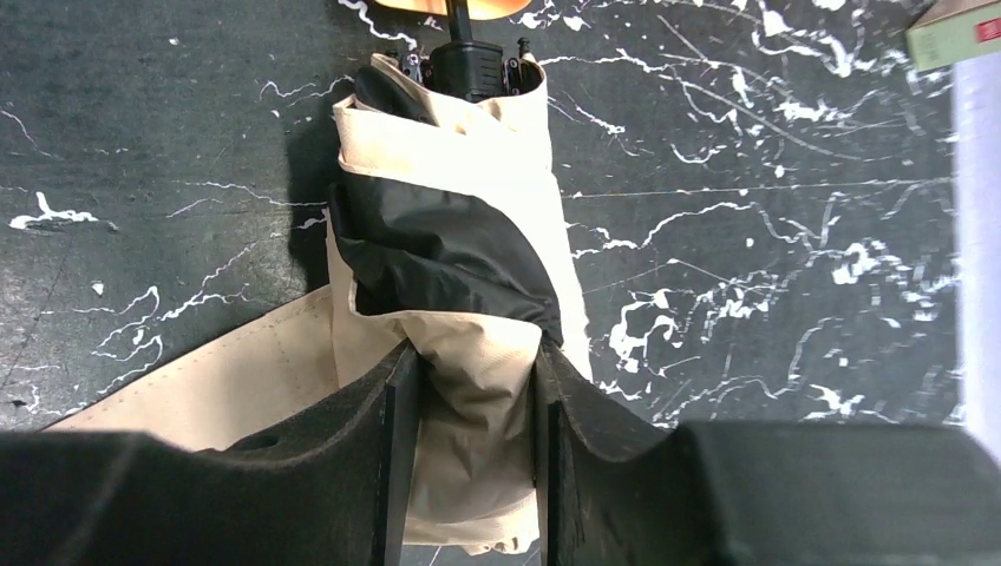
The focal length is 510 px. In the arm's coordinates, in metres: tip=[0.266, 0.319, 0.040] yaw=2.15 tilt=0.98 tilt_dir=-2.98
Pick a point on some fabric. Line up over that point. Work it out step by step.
Fabric: at (453, 277)
Where the gripper would land: (430, 338)
Offset right in the image ≈ -0.019 m, after correcting for the viewing angle (in raw pixels, the point is right of the landing spot)
Offset up in the image ≈ 0.021 m
Image right, in the arm's axes = (cos(yaw), sin(yaw)) = (cos(2.15), sin(2.15)) = (-0.547, 0.837)
Image up, in the arm's axes = (-sin(yaw), cos(yaw)) = (-0.837, -0.547)
Move = offset right · image right + offset up · image up = -0.019 · (-0.547, 0.837) + 0.021 · (-0.837, -0.547) = (-0.007, -0.027) m
Target = tip + move = (0.266, 0.319) + (-0.007, -0.027) = (0.259, 0.292) m
Length of the move = √((-0.007)² + (-0.027)²) = 0.028 m
Lined up to begin with (within 0.02 m)? 0.028 ≥ 0.02, so no
